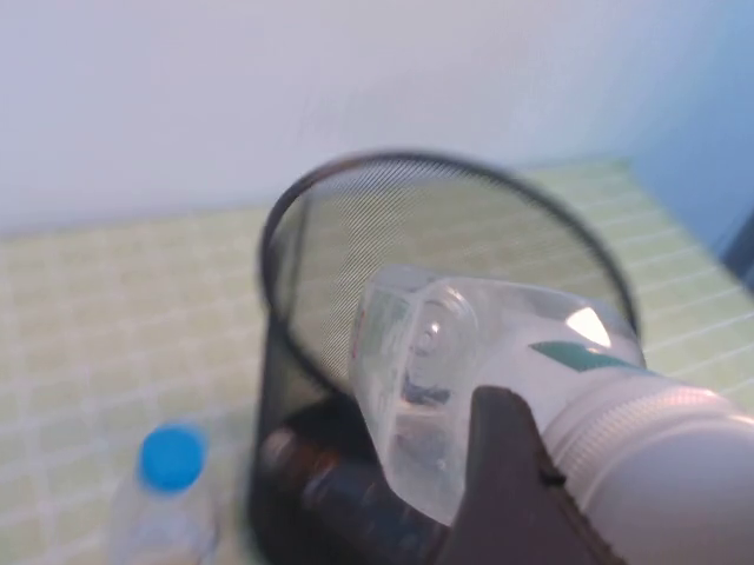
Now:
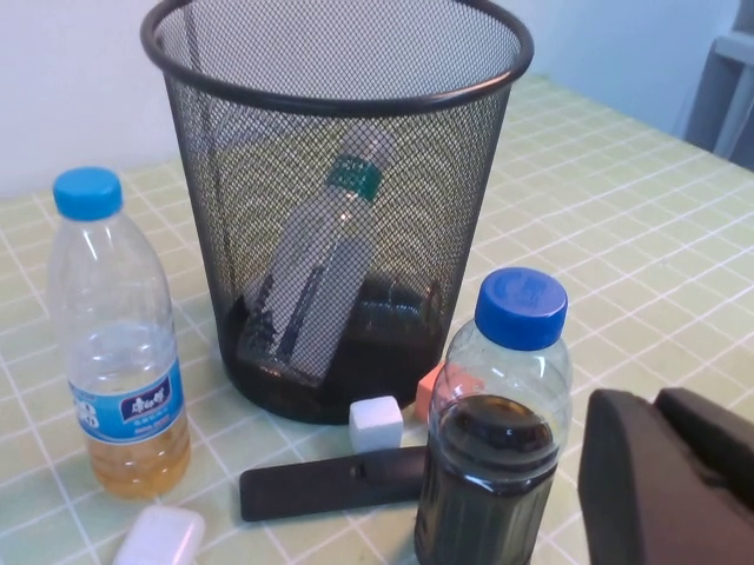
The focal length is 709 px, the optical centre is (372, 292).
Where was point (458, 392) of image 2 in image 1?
out of view
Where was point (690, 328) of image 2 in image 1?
hidden
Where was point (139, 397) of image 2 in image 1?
out of view
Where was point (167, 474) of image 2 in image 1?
out of view
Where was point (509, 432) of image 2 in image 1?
out of view
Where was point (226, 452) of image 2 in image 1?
out of view
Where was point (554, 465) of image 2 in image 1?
out of view
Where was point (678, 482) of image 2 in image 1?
on the gripper
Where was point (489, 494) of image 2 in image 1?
out of view
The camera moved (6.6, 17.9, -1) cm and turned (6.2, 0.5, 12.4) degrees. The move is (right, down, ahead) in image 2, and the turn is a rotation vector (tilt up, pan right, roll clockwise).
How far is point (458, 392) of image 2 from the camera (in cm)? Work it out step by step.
Match in image 1: out of view, so can't triangulate
Estimated depth: about 34.9 cm
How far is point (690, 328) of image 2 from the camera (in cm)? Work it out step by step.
Match in image 1: hidden, so can't triangulate
Estimated depth: about 61.5 cm
